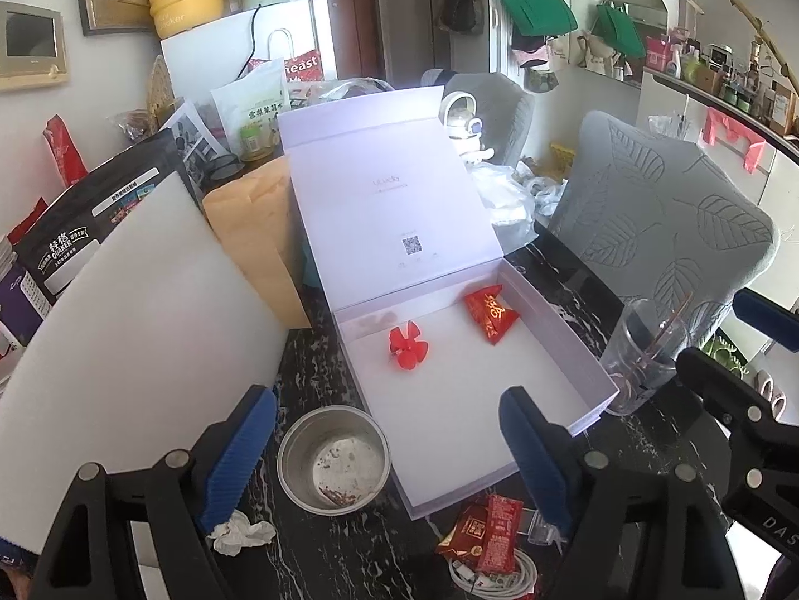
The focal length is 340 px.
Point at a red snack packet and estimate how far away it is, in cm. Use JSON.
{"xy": [489, 313], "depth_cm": 38.7}
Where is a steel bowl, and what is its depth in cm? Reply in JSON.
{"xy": [335, 459], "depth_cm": 30.4}
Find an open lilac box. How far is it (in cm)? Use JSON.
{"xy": [595, 375], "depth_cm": 29.6}
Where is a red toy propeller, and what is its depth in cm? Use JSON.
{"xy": [407, 346], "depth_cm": 36.5}
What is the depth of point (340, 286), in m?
0.37
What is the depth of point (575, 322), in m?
0.40
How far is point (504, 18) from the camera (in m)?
1.39
